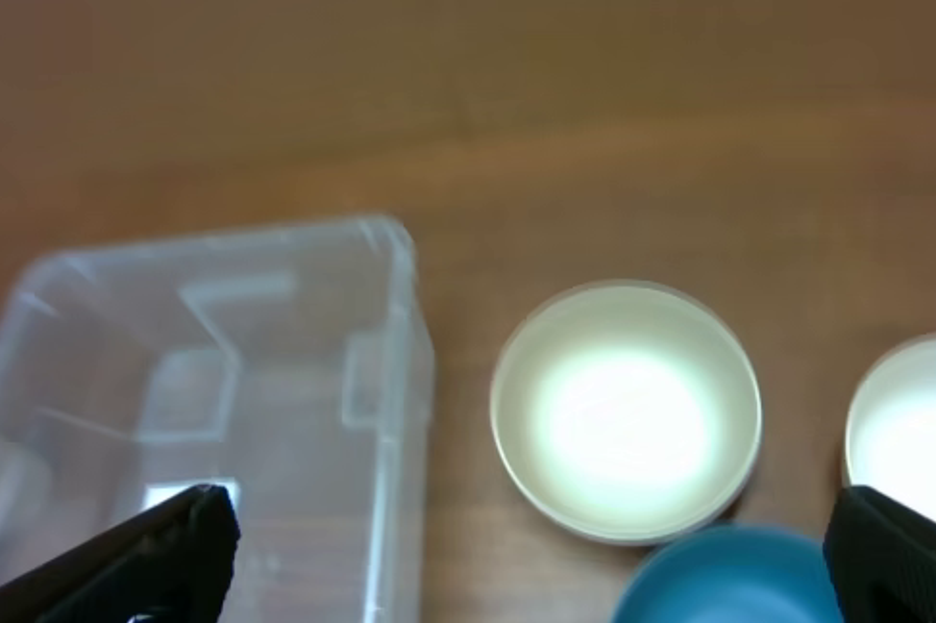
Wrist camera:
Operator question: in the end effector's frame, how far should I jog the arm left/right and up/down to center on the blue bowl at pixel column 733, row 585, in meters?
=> 0.127 m right; 0.244 m down
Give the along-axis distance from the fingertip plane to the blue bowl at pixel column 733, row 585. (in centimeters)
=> approximately 19.7 cm
